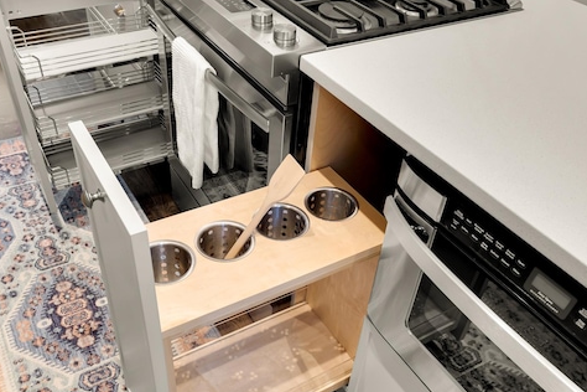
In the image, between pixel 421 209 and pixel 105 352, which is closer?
pixel 421 209

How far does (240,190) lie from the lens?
4.59 feet

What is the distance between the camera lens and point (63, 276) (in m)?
1.67

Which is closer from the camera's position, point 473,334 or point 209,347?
point 473,334

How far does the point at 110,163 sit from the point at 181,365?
2.64 ft

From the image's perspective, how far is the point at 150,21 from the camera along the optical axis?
1.67m

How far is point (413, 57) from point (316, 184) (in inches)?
11.6

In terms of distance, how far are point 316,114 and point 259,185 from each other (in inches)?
11.4

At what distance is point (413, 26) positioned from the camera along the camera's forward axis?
109cm

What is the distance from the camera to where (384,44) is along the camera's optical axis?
104 cm

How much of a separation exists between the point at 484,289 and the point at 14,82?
4.47 ft

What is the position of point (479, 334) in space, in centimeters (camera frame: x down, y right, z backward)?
(21, 28, -84)

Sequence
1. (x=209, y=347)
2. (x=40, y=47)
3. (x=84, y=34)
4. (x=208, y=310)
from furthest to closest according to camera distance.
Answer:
(x=84, y=34) > (x=40, y=47) > (x=209, y=347) > (x=208, y=310)

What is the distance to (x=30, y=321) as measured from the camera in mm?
1533

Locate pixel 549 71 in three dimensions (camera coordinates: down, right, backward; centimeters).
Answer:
(-22, 45, -99)

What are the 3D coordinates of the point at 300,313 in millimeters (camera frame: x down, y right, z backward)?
(304, 17, -1434)

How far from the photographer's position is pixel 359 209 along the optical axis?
106cm

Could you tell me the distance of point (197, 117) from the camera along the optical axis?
1335 mm

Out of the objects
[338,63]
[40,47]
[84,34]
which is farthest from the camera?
[84,34]

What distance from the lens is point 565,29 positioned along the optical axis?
116 centimetres

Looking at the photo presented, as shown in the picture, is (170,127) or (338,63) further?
(170,127)

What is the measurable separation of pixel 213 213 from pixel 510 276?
1.68 feet

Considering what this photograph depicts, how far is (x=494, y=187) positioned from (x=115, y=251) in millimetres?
551
